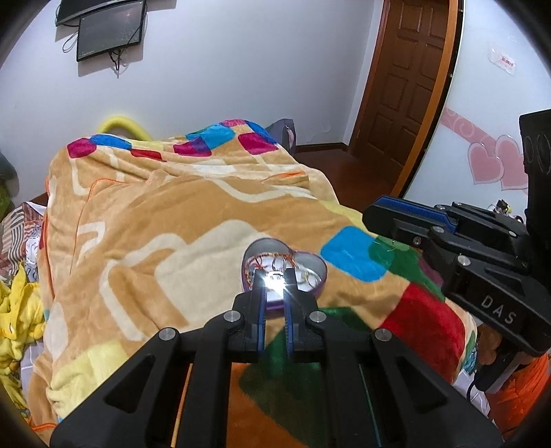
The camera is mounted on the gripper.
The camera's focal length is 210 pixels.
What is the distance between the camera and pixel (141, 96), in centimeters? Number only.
90.4
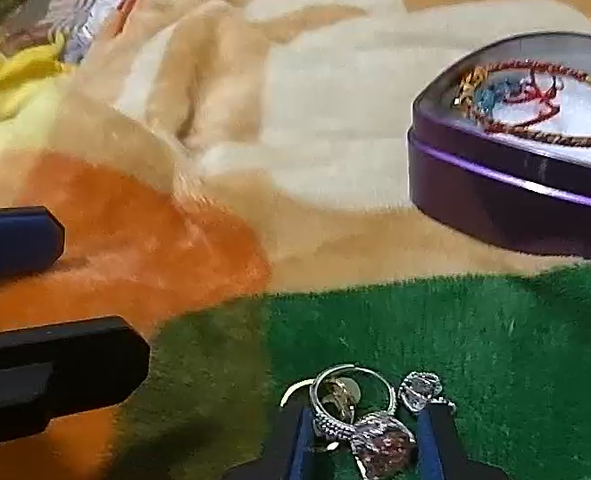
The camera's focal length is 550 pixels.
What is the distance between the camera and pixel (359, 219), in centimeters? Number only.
16.8
